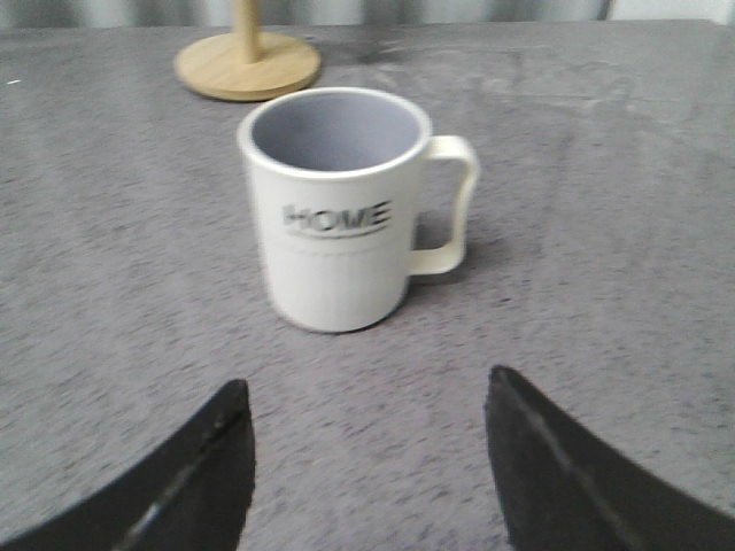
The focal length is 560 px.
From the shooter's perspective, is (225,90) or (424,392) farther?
(225,90)

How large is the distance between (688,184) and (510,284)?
17.4 cm

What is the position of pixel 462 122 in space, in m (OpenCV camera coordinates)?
(0.080, -0.114, 0.459)

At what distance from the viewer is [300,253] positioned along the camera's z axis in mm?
252

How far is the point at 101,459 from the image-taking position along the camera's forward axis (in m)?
0.23

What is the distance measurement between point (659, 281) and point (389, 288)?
0.16 metres

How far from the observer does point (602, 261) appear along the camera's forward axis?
0.33 m

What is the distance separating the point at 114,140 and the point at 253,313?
0.22m

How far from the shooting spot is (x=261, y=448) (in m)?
0.24

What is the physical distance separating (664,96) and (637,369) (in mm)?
323

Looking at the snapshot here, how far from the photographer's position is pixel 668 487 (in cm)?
7.3

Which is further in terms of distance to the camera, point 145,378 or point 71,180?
point 71,180

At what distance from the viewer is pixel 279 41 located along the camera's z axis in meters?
0.55

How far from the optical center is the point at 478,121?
46.1 centimetres

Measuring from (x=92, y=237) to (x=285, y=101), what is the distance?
6.18 inches

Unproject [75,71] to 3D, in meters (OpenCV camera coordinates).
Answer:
(-0.266, -0.175, 0.525)

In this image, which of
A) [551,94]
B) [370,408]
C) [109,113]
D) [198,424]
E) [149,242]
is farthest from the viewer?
[551,94]

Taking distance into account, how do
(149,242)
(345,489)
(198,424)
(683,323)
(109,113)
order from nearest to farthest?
(198,424) → (345,489) → (683,323) → (149,242) → (109,113)

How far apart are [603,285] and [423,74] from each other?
0.30 meters

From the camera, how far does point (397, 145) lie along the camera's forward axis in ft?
0.92

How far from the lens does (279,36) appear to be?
0.56 m

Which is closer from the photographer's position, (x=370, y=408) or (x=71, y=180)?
(x=370, y=408)

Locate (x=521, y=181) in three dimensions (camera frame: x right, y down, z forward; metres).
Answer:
(0.110, -0.056, 0.394)
